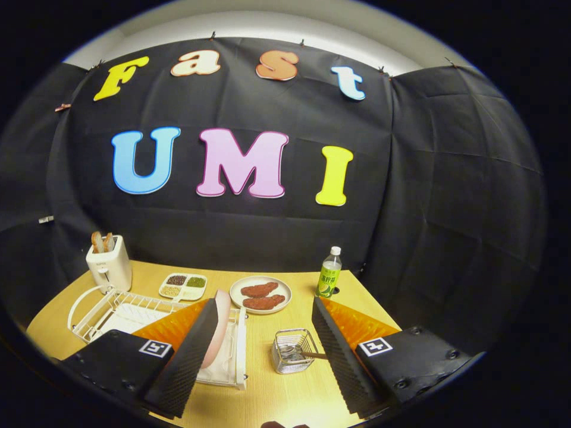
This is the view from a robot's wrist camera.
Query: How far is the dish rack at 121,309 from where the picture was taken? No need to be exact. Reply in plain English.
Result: The z-distance from the camera to the dish rack at 121,309 is 34 cm.
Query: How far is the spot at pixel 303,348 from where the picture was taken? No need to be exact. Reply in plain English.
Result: The z-distance from the camera to the spot at pixel 303,348 is 33 cm.
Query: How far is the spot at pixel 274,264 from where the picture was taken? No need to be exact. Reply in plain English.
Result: The z-distance from the camera to the spot at pixel 274,264 is 85 cm.
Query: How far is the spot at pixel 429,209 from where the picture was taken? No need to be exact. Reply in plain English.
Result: The z-distance from the camera to the spot at pixel 429,209 is 75 cm.
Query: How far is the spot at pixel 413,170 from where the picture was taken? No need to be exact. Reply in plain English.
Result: The z-distance from the camera to the spot at pixel 413,170 is 83 cm.
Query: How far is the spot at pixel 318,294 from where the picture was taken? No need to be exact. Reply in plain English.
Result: The z-distance from the camera to the spot at pixel 318,294 is 59 cm.
